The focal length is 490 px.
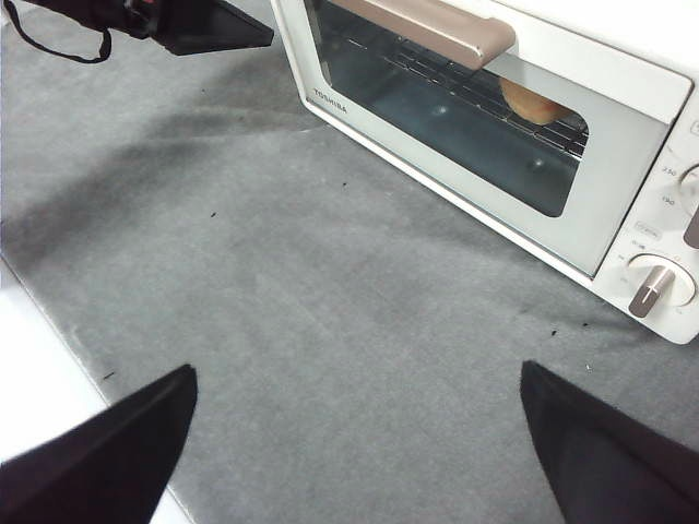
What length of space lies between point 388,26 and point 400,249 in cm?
18.3

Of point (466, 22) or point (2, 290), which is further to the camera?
point (2, 290)

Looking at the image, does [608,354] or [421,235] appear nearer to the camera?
[608,354]

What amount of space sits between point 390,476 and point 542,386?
23.7 cm

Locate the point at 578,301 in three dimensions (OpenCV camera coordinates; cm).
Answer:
(16.0, 3.0, 36.0)

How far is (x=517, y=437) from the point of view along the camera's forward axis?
1.045 ft

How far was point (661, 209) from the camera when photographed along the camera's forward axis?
24.4 cm

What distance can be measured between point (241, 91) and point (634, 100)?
422 mm

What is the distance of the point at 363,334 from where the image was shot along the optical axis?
1.217 feet

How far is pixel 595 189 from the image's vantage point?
27.2 centimetres

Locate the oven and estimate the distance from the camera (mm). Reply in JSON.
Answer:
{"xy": [644, 78], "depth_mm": 205}

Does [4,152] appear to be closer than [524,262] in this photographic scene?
No

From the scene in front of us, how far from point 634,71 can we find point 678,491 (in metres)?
0.191

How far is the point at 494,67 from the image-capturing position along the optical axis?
26.3cm

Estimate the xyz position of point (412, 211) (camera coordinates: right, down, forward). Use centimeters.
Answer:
(4.7, -4.3, 42.4)

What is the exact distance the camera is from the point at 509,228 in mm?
366

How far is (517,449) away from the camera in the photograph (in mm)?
315

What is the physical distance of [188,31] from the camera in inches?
15.95

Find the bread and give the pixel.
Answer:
(535, 106)
